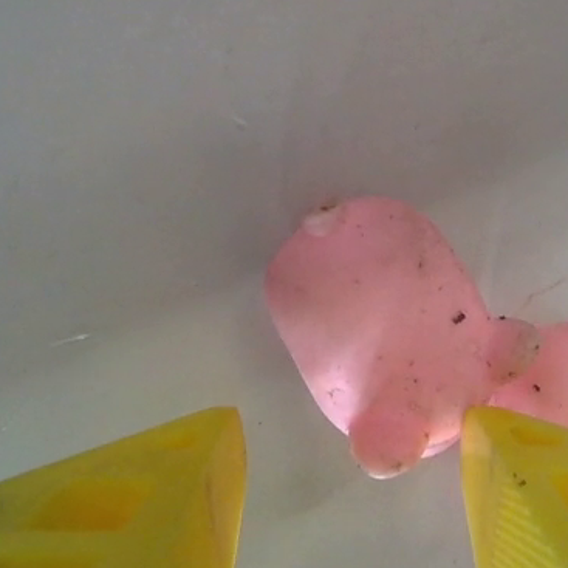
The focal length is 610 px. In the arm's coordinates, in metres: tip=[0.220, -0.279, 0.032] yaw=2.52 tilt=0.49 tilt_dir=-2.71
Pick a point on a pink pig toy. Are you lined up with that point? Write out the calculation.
Pink pig toy: at (392, 336)
Where the gripper would land: (353, 437)
Error right in the picture: about 0.004 m
Error up in the picture: about 0.017 m
Picture right, in the arm's axes = (cos(yaw), sin(yaw)) = (cos(2.52), sin(2.52)) = (-0.813, 0.582)
Picture up, in the arm's axes = (-sin(yaw), cos(yaw)) = (-0.582, -0.813)
Move = error right * picture right + error up * picture up = 0.004 * (-0.813, 0.582) + 0.017 * (-0.582, -0.813) = (-0.013, -0.011) m
New position = tip + move = (0.220, -0.279) + (-0.013, -0.011) = (0.207, -0.290) m
Length of the move = sqrt((-0.013)^2 + (-0.011)^2) = 0.017 m
Lined up (within 0.02 m)? 0.017 < 0.02, so yes
